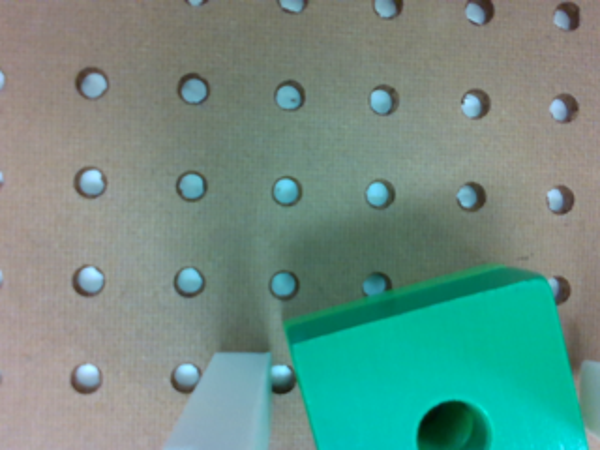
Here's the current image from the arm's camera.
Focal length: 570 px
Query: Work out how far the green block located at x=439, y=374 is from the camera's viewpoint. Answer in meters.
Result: 0.128
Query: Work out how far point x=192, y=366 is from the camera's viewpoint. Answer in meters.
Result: 0.154
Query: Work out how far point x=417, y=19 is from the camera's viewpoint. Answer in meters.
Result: 0.156
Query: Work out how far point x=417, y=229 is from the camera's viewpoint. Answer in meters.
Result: 0.158
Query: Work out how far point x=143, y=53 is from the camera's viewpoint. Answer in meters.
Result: 0.149
